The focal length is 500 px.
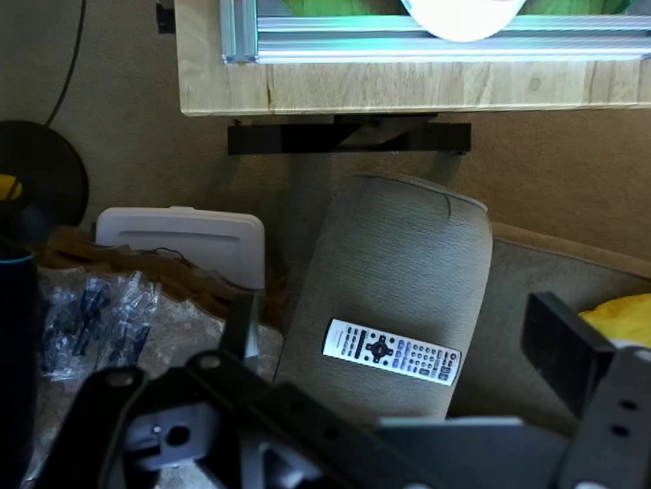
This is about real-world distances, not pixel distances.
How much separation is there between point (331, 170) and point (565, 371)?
1.300 metres

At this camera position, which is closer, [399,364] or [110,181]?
[399,364]

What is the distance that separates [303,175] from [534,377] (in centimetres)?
77.4

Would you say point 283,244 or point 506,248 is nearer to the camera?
point 506,248

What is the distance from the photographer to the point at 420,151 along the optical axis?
143.7 centimetres

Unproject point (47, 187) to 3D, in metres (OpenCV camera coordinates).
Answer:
(-0.780, -0.161, 1.357)

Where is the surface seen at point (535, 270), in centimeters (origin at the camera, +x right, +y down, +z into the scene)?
(42.2, 5.3, 102.9)

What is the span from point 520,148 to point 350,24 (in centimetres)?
106.8

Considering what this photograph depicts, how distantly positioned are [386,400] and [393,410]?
0.72 inches

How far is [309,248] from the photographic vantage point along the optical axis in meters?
1.435

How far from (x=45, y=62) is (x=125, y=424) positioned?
5.073ft

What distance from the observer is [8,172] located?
134.5cm

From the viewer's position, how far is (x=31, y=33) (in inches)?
52.27

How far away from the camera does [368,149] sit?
134.3cm

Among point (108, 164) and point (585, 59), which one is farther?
point (108, 164)

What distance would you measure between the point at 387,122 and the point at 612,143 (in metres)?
0.938

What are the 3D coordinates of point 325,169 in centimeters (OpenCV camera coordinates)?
(0.0, -21.3, 141.5)

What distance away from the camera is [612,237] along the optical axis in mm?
1515

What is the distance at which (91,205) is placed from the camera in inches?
54.75

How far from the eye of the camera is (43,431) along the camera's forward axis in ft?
2.542

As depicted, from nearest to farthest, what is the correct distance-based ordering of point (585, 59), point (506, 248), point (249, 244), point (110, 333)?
point (585, 59) → point (110, 333) → point (506, 248) → point (249, 244)

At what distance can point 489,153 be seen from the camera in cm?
145.5

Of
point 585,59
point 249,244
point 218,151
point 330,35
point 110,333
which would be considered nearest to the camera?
point 330,35
